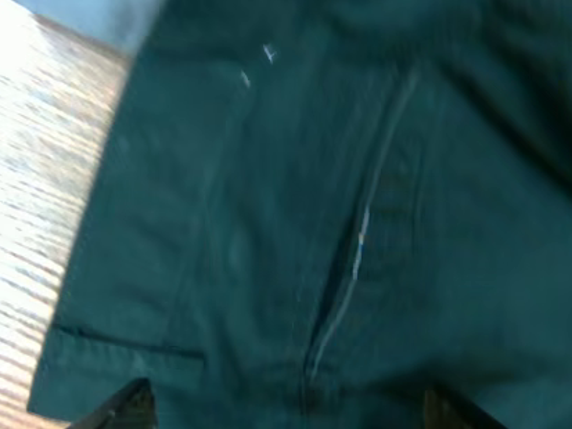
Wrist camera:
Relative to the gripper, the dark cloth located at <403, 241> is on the right.
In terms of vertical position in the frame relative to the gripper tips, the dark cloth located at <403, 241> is further up.
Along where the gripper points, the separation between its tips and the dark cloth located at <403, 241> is 114 millimeters.
